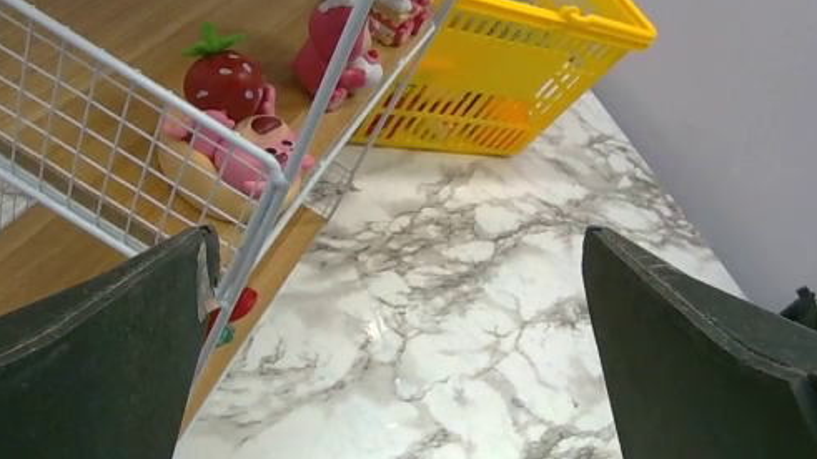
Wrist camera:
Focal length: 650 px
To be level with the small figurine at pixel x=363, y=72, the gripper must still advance 17 cm.
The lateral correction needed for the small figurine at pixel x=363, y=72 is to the left.
